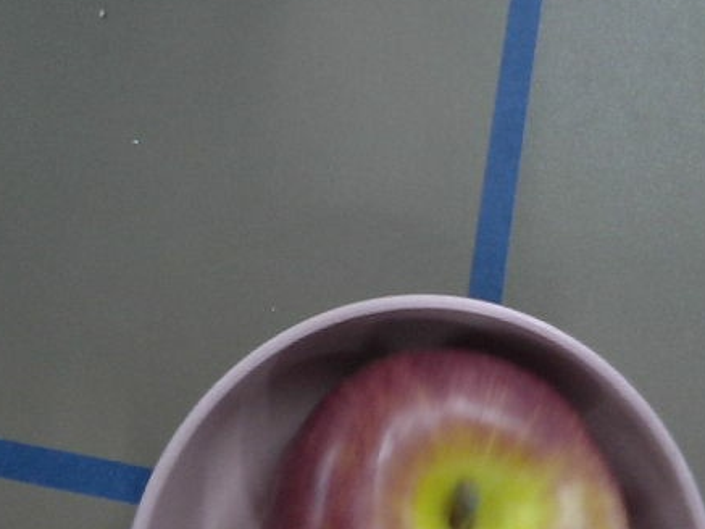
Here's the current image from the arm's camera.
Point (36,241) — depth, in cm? 21.8cm
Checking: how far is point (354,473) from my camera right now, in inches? 6.5in
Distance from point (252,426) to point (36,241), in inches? 3.4in
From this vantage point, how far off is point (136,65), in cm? 22.5cm
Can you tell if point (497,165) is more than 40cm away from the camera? no
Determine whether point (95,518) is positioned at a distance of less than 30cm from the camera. yes
